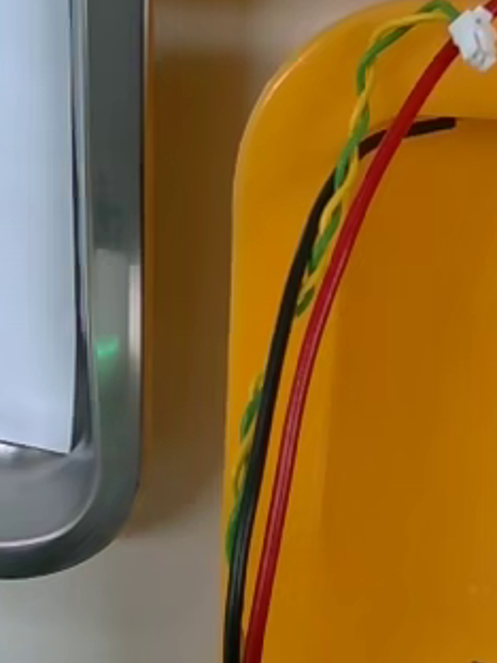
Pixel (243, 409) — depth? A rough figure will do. roughly 5in
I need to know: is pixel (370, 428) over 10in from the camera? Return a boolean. false
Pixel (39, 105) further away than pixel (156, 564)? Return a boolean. false
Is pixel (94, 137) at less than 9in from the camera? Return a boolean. true
